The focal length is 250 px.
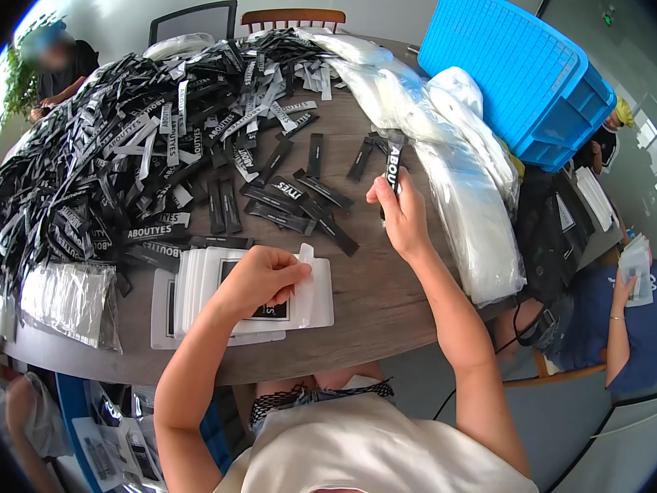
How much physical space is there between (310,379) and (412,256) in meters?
0.36

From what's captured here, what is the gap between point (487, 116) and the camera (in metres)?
0.53

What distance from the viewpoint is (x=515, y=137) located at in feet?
1.49

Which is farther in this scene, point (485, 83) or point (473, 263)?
point (485, 83)

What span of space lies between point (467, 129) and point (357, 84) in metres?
0.28

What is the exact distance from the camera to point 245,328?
1.028ft

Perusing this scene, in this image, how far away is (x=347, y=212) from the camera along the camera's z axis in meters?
0.41

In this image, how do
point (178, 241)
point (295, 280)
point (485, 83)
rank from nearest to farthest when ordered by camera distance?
1. point (295, 280)
2. point (178, 241)
3. point (485, 83)

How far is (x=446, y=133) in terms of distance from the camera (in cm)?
39.0

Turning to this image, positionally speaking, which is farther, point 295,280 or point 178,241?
point 178,241

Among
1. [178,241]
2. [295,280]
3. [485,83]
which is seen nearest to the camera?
[295,280]

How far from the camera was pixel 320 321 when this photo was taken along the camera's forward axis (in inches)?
12.96

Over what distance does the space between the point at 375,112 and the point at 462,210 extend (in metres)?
0.32

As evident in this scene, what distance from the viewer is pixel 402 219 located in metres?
0.29

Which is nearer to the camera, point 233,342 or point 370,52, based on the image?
point 233,342

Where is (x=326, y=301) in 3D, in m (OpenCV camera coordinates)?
(-0.004, 0.075, 0.341)

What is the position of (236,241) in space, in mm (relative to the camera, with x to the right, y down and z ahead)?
(-138, -8, 365)

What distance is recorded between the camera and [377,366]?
1.727 feet

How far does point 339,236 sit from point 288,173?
148mm

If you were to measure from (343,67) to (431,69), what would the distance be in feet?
1.32

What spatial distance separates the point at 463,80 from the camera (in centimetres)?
48.5

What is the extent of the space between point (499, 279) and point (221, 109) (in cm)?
63.6

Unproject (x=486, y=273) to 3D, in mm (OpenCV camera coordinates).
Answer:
(228, 39, 313)
